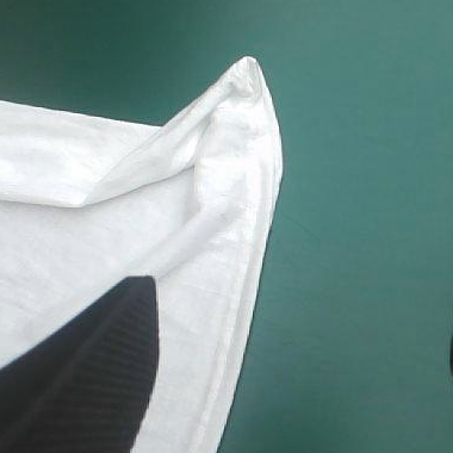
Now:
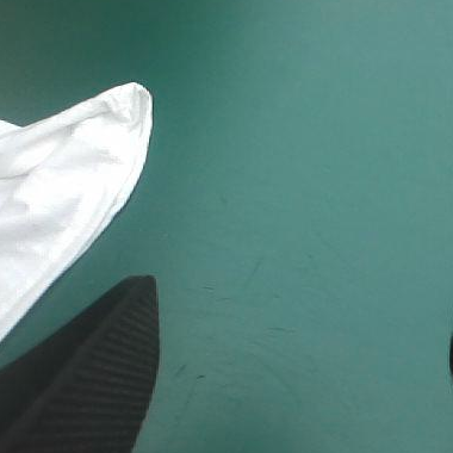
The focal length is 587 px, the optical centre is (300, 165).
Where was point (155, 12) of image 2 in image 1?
[92, 10]
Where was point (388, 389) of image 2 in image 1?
[368, 352]
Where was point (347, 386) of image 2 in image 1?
[328, 355]
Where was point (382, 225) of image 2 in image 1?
[346, 191]
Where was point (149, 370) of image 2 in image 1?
on the gripper
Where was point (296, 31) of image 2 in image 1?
[238, 8]
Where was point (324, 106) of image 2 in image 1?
[275, 80]
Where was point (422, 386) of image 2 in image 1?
[403, 344]
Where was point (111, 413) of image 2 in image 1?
on the gripper
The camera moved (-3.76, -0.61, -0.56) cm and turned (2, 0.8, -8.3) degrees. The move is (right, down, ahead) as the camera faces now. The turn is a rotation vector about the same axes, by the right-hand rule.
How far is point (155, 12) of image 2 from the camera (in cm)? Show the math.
Match in image 1: (92, 10)
Lens distortion: small
Corrected for the turn = (92, 10) rotated by (-2, -0.8, 8.3) degrees = (108, 2)
Shift in x = 108 - 155 = -47 px
Pixels from centre = 108 - 300 = -192 px
Depth = (focal length * move right - pixels from centre * move ahead) / shift = (587 * (-3.76) - (-192) * (-0.56)) / (-47) = (-2207.12 - 107.52) / (-47) = -2314.64 / (-47) = 49.2 cm
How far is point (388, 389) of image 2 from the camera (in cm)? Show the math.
Match in image 1: (368, 352)
Lens distortion: small
Corrected for the turn = (368, 352) rotated by (-2, -0.8, 8.3) degrees = (331, 382)
Shift in x = 331 - 388 = -57 px
Pixels from centre = 331 - 300 = 31 px
Depth = (focal length * move right - pixels from centre * move ahead) / shift = (587 * (-3.76) - 31 * (-0.56)) / (-57) = (-2207.12 - (-17.36)) / (-57) = -2189.76 / (-57) = 38.4 cm
